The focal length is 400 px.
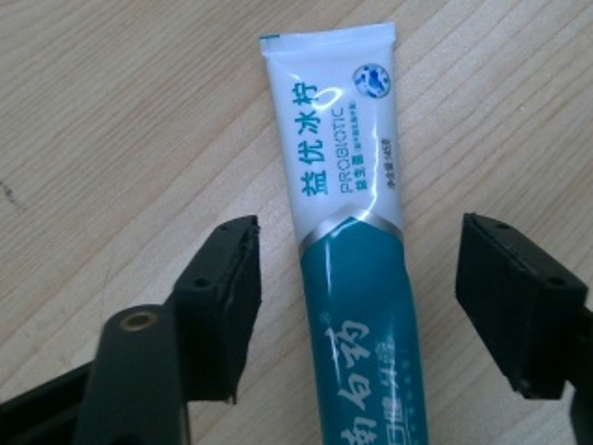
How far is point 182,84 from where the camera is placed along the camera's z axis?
152mm

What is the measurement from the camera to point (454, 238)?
13.6cm

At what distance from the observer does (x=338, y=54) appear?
0.439ft

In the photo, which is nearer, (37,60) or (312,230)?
(312,230)

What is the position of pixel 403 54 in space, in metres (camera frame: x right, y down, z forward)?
(0.038, -0.060, 0.141)

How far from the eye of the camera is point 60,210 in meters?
0.156

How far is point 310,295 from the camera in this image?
0.123 meters

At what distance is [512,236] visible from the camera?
8.3cm

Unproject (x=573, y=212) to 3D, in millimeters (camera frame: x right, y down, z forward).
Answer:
(94, -3, 130)

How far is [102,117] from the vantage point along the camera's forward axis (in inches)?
6.13

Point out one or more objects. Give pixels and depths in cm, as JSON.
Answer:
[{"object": "toothpaste tube", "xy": [347, 241], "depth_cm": 12.0}]

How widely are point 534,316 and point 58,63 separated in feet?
0.589

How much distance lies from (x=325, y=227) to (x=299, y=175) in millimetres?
19

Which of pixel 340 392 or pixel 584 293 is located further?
pixel 340 392

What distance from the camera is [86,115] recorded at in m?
0.157

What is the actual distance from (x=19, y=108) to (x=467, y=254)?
17.0cm

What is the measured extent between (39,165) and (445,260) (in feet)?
0.508

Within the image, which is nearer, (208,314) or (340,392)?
(208,314)
